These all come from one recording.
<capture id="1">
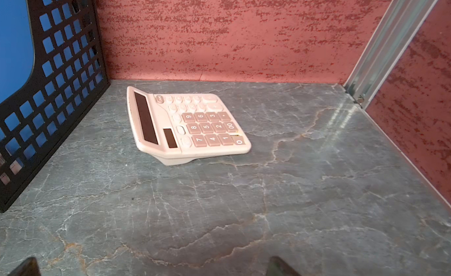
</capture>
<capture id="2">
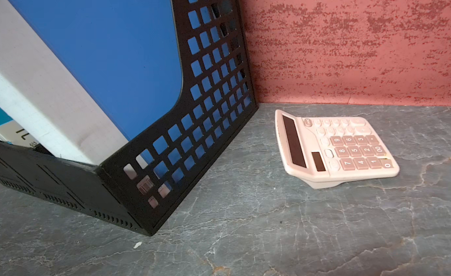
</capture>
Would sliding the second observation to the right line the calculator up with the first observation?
no
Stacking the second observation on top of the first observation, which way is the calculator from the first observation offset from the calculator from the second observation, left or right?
left
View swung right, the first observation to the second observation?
no
